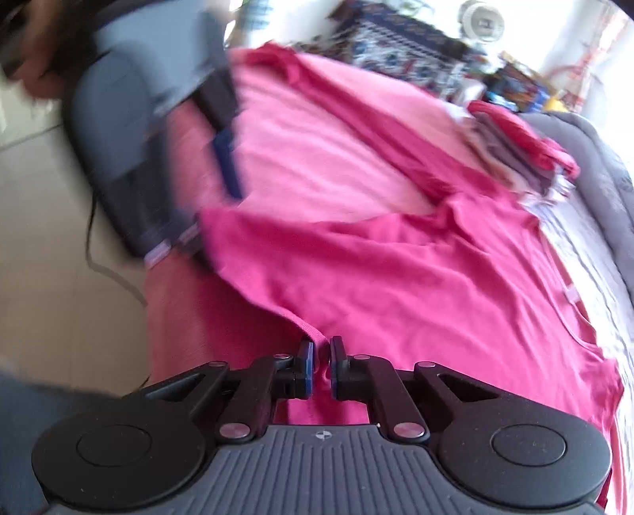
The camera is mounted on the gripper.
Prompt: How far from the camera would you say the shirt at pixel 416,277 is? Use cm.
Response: Approx. 25.5 cm

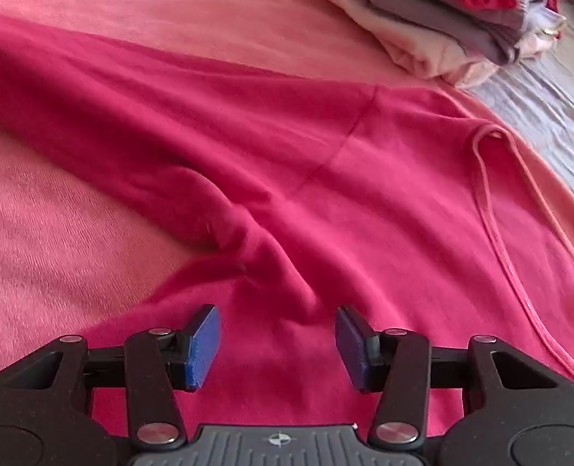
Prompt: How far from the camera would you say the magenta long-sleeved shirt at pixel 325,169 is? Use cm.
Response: Approx. 22.5 cm

